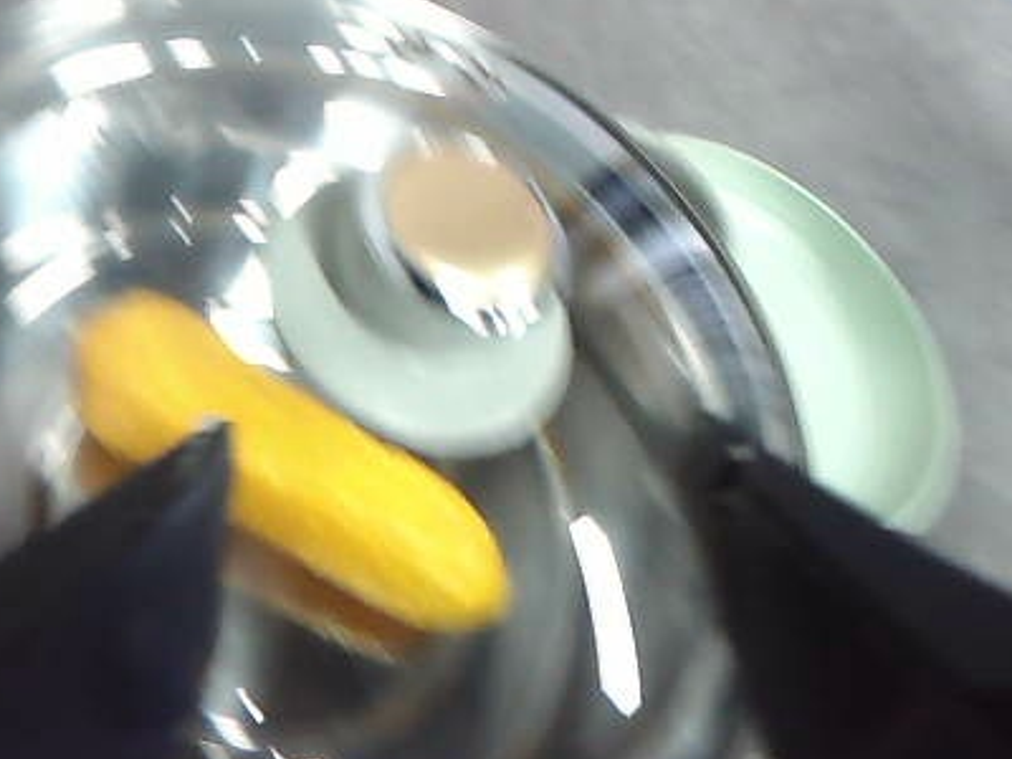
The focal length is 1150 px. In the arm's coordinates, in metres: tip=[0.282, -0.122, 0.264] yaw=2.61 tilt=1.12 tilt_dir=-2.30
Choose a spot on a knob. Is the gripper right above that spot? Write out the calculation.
Knob: at (459, 236)
Going straight down, the gripper lands: below the image
Error right in the image ≈ 0.021 m
Error up in the image ≈ 0.091 m
Image right, in the arm's axes = (cos(yaw), sin(yaw)) = (cos(2.61), sin(2.61)) = (-0.862, 0.507)
Image up, in the arm's axes = (-sin(yaw), cos(yaw)) = (-0.507, -0.862)
Move = error right × image right + error up × image up = 0.021 × (-0.862, 0.507) + 0.091 × (-0.507, -0.862) = (-0.064, -0.068) m
Target = tip + move = (0.282, -0.122) + (-0.064, -0.068) = (0.218, -0.190) m
Length of the move = √((-0.064)² + (-0.068)²) = 0.093 m
Lined up (within 0.02 m)? 0.093 ≥ 0.02, so no
